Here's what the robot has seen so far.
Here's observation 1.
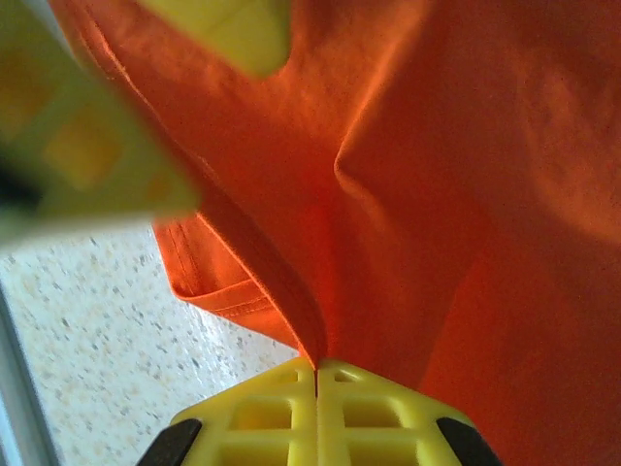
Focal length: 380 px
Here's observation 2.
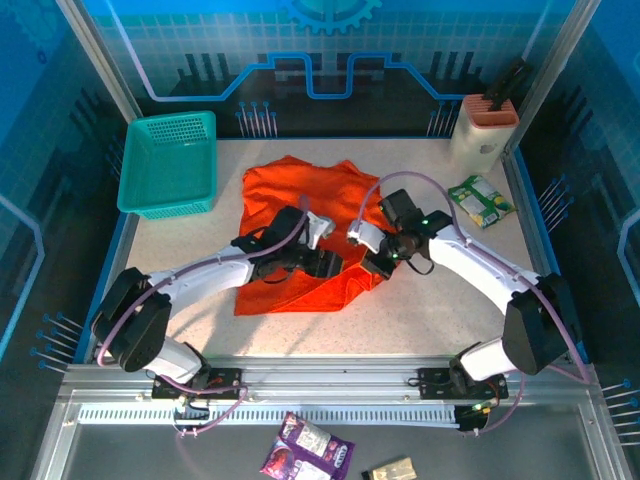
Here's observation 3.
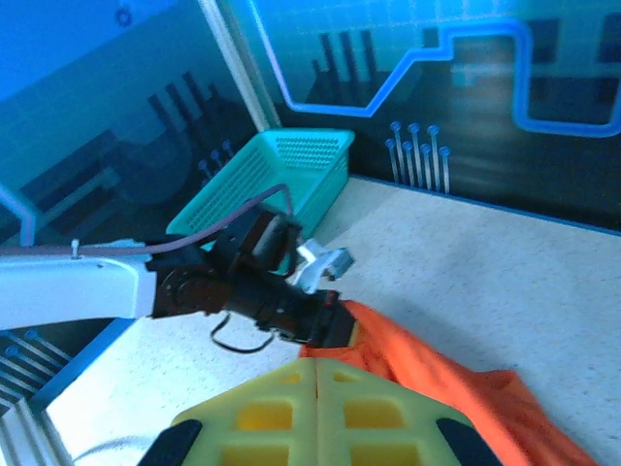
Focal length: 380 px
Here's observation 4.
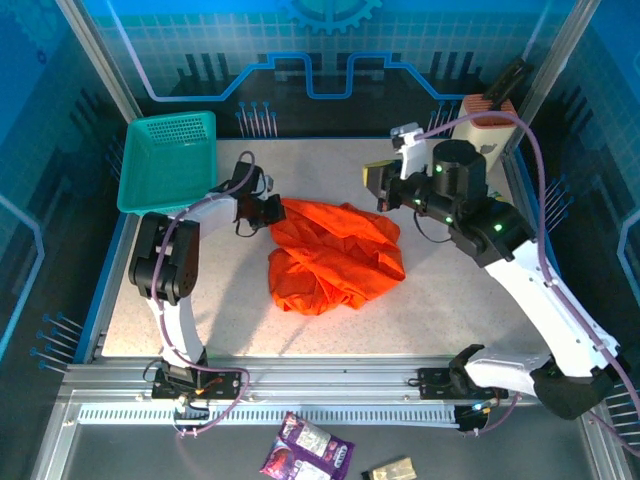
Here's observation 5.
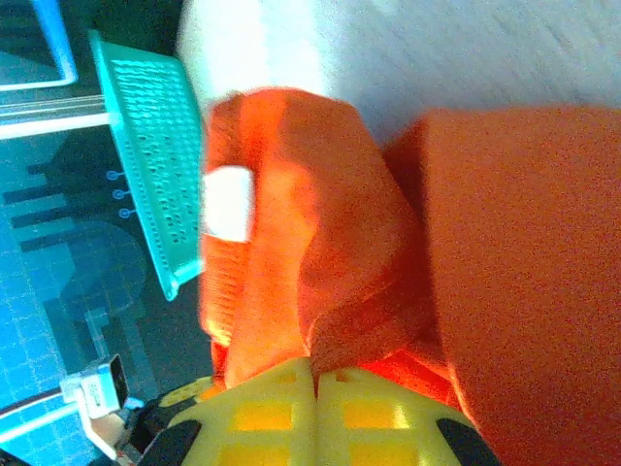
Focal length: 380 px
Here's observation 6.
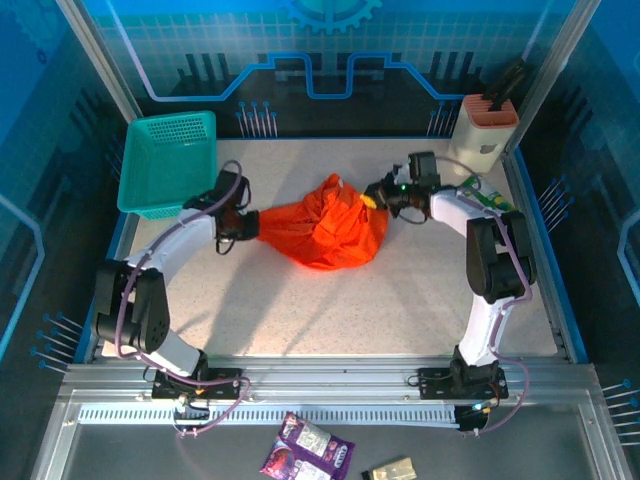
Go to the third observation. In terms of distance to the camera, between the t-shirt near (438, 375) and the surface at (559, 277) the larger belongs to the surface at (559, 277).
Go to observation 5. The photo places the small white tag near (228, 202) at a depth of 140 mm.
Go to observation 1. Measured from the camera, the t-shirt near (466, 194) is 188 mm away.
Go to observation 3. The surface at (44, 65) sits 574 mm from the camera.
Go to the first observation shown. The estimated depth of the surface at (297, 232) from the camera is 185 mm.
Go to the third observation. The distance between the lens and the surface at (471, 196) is 685 mm.
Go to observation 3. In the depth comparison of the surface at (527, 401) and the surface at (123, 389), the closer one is the surface at (527, 401).
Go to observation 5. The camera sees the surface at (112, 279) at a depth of 692 mm.
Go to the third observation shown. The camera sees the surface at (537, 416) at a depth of 390 mm.
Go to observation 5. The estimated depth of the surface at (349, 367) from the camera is 84 mm.
